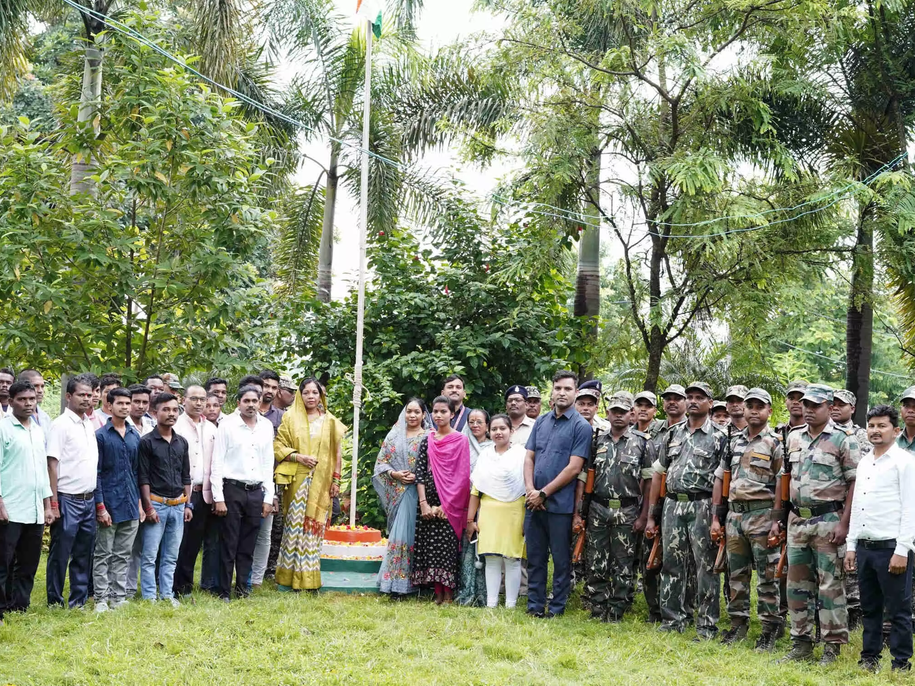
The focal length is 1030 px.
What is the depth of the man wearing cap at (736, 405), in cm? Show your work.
Edges: (736, 384), (735, 431)
Actual size ≈ 35.2 cm
Apparent size = √((736 − 735)² + (431 − 384)²) = 47 px
Distance = focal length × actual size / apparent size = 1030 × 35.2 / 47 = 771.4 cm
